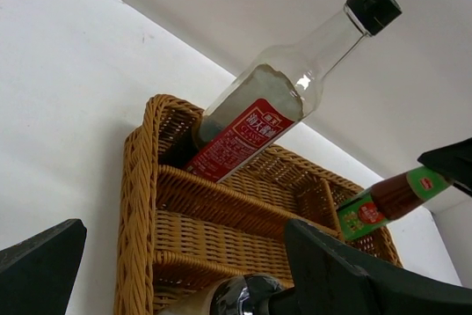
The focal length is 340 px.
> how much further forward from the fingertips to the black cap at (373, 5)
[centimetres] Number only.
14.9
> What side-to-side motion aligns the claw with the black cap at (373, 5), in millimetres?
right by 121
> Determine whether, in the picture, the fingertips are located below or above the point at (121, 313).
above
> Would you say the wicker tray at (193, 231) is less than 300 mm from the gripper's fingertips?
yes
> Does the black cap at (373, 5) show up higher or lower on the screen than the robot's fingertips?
higher
